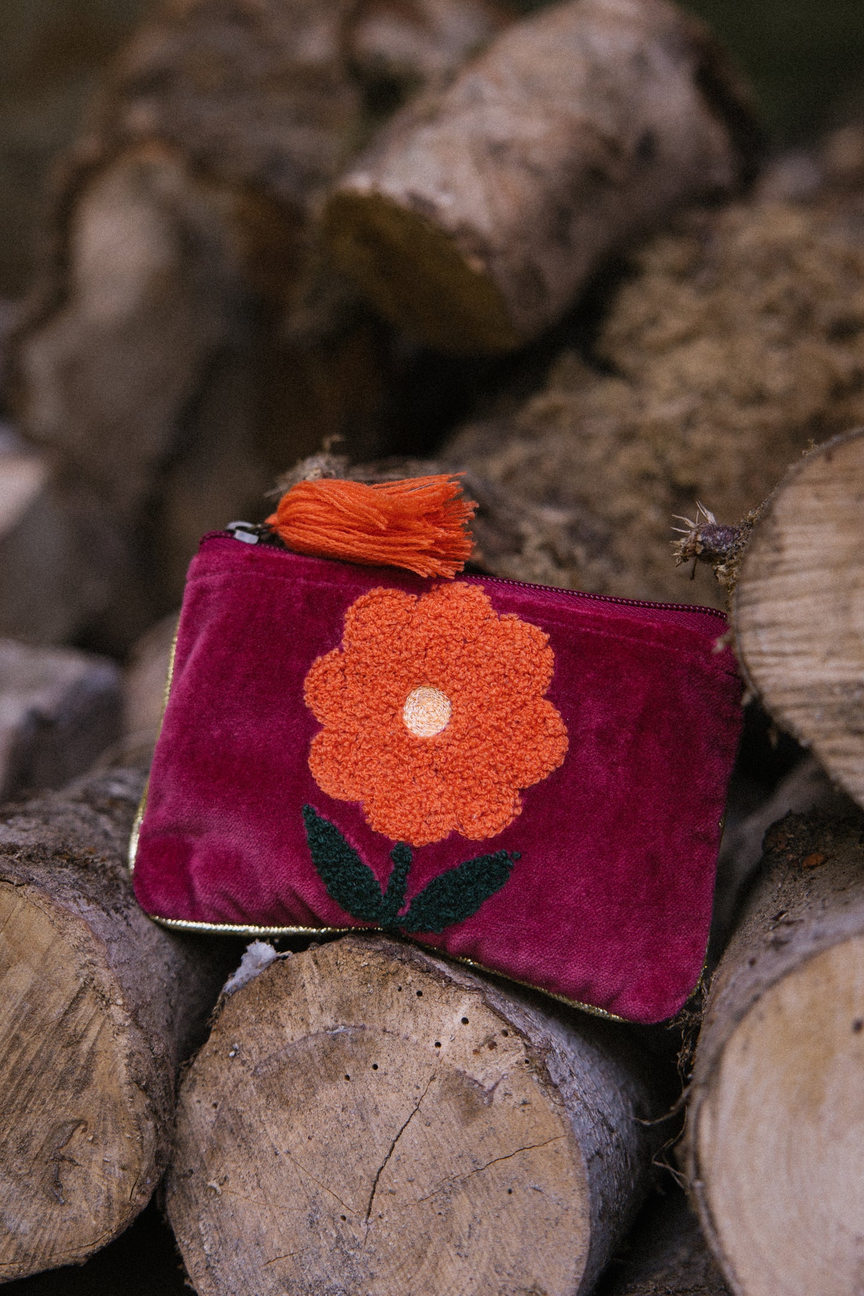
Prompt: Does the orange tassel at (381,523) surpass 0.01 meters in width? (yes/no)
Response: yes

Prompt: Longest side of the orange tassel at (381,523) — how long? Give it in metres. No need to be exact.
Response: Probably 0.06 meters.

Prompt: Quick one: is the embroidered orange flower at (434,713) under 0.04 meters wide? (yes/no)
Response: no

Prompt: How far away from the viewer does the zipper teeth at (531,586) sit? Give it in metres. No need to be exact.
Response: 0.33 meters from the camera.

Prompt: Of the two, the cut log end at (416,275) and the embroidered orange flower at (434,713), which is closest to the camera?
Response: Pretty sure it's the embroidered orange flower.

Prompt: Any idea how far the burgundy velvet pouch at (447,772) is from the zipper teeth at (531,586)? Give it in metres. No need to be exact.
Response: Looks like 0.06 meters.

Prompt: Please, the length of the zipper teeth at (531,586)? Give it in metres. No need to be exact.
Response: About 0.15 meters.

